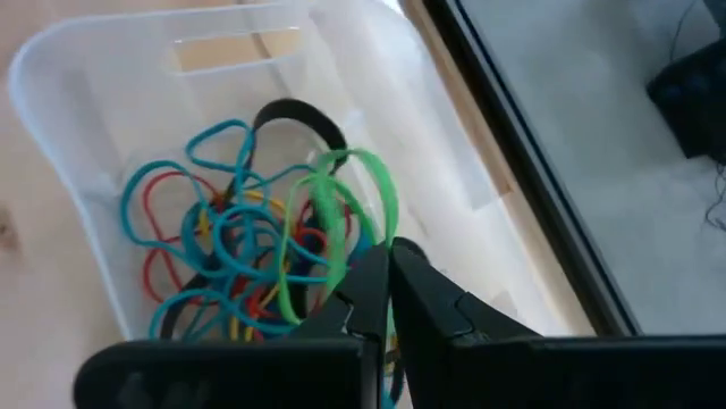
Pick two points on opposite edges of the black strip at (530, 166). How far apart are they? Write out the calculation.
True size ≈ 2.3 cm
Opposite edges: (515, 175), (545, 159)
Size in pixels = √((545 - 515)² + (175 - 159)²) = 34 px
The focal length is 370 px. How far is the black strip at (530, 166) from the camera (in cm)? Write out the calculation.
Depth = focal length · true size / size in pixels = 370 · 2.3 / 34 = 25.0 cm
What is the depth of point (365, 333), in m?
0.060
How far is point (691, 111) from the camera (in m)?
1.931
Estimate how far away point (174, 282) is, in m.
0.164
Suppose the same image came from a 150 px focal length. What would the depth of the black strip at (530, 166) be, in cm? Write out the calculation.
Depth = focal length · true size / size in pixels = 150 · 2.3 / 34 = 10.1 cm
